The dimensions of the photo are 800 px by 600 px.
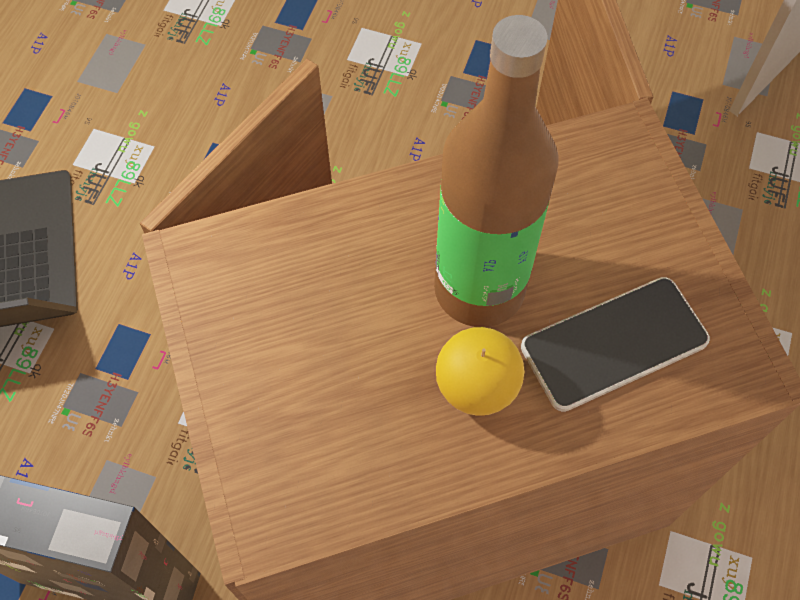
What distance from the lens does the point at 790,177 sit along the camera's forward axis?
1.343 m

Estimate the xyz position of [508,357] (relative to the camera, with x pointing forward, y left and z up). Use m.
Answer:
(0.708, -0.080, -0.042)

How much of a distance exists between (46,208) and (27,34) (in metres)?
0.327

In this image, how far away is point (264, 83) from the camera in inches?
55.81

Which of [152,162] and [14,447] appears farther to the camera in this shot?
[152,162]

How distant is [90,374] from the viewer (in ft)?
3.984

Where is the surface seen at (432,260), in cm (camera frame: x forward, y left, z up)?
(80.9, -2.7, 3.3)

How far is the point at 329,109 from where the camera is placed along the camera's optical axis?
54.98 inches

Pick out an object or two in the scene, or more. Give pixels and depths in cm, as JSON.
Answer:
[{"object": "bottle", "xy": [496, 185], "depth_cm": 60.5}]

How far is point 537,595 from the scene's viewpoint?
1.094 meters

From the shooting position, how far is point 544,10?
147.9 cm

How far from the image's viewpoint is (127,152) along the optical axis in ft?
4.474

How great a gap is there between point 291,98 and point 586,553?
2.014ft

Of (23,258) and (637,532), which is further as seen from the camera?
(23,258)

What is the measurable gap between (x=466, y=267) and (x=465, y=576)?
415mm

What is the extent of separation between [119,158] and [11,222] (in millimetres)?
171

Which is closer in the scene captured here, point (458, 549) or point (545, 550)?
point (458, 549)

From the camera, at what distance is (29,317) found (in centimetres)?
119.3
